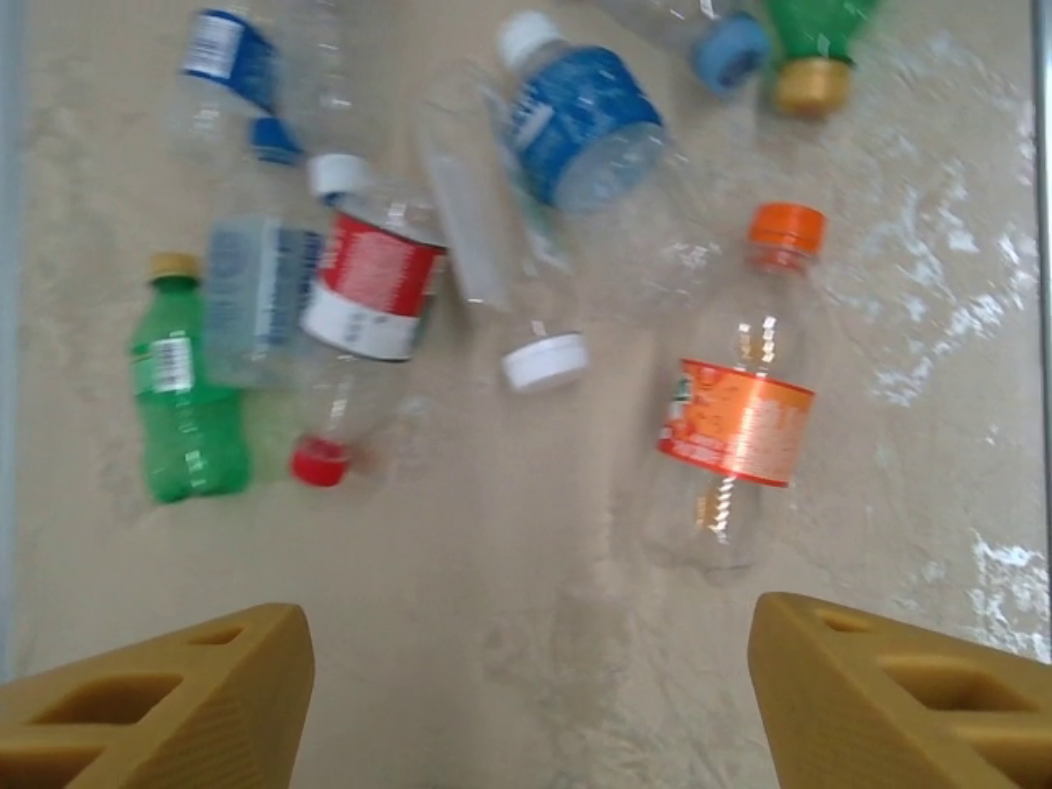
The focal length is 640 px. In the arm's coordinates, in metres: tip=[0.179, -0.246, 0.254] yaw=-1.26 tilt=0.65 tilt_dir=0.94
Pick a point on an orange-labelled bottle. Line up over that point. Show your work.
Orange-labelled bottle: at (737, 418)
Spot straight below the gripper: (717, 493)
Gap right in the image ≈ 0.012 m
Gap up in the image ≈ 0.033 m
Image right, in the arm's axes = (cos(yaw), sin(yaw)) = (cos(-1.26), sin(-1.26)) = (0.306, -0.952)
Image up, in the arm's axes = (-sin(yaw), cos(yaw)) = (0.952, 0.306)
Move = gap right · image right + gap up · image up = 0.012 · (0.306, -0.952) + 0.033 · (0.952, 0.306) = (0.035, -0.001) m
Target = tip + move = (0.179, -0.246) + (0.035, -0.001) = (0.214, -0.247) m
Distance to move = √(0.035² + (-0.001)²) = 0.035 m
Already lined up (within 0.02 m)? 0.035 ≥ 0.02, so no
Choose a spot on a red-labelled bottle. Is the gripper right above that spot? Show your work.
Red-labelled bottle: at (370, 295)
Spot straight below the gripper: (717, 493)
Gap right in the image ≈ -0.162 m
Gap up in the image ≈ 0.095 m
Image right, in the arm's axes = (cos(yaw), sin(yaw)) = (cos(-1.26), sin(-1.26)) = (0.306, -0.952)
Image up, in the arm's axes = (-sin(yaw), cos(yaw)) = (0.952, 0.306)
Move = gap right · image right + gap up · image up = -0.162 · (0.306, -0.952) + 0.095 · (0.952, 0.306) = (0.041, 0.183) m
Target = tip + move = (0.179, -0.246) + (0.041, 0.183) = (0.220, -0.063) m
Distance to move = √(0.041² + 0.183²) = 0.188 m
Lined up (within 0.02 m)? 0.188 ≥ 0.02, so no
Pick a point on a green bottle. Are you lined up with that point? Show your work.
Green bottle: at (186, 395)
Spot straight below the gripper: (717, 493)
Gap right in the image ≈ -0.304 m
Gap up in the image ≈ 0.047 m
Image right, in the arm's axes = (cos(yaw), sin(yaw)) = (cos(-1.26), sin(-1.26)) = (0.306, -0.952)
Image up, in the arm's axes = (-sin(yaw), cos(yaw)) = (0.952, 0.306)
Move = gap right · image right + gap up · image up = -0.304 · (0.306, -0.952) + 0.047 · (0.952, 0.306) = (-0.048, 0.304) m
Target = tip + move = (0.179, -0.246) + (-0.048, 0.304) = (0.131, 0.058) m
Distance to move = √((-0.048)² + 0.304²) = 0.308 m
Lined up (within 0.02 m)? 0.308 ≥ 0.02, so no
